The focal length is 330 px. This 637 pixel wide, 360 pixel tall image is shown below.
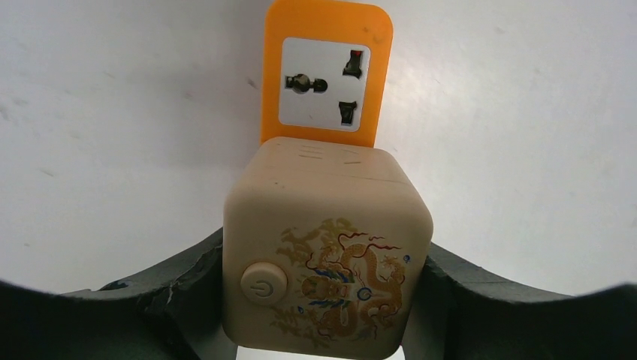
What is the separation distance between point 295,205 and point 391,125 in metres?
0.134

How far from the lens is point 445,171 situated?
0.682ft

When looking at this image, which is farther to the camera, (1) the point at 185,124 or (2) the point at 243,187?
(1) the point at 185,124

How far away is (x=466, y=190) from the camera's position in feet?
0.702

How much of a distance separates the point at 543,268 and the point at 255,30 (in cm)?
25.8

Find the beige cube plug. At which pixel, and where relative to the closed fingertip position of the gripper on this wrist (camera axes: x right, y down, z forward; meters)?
[323,195], offset (0.002, -0.016, -0.072)

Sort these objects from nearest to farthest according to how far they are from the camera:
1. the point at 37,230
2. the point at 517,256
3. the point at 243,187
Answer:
the point at 243,187
the point at 37,230
the point at 517,256

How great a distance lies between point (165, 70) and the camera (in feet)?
0.573

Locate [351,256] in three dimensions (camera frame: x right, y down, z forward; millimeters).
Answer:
(7, 18, 80)

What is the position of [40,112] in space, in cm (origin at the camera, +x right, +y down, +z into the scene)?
(-15.6, -3.9, 17.8)

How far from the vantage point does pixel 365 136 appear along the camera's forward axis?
131mm

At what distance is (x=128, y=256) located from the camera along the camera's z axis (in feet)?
0.698

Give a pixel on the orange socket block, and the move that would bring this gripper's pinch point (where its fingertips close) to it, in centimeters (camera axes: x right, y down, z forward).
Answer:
[327, 82], offset (0.3, -5.6, -2.8)

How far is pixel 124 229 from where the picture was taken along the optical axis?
0.206 meters

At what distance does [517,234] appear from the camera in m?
0.229

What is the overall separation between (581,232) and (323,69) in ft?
0.759

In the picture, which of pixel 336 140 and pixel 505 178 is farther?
pixel 505 178

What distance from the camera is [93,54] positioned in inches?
6.66

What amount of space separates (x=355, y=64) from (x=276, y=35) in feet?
0.099
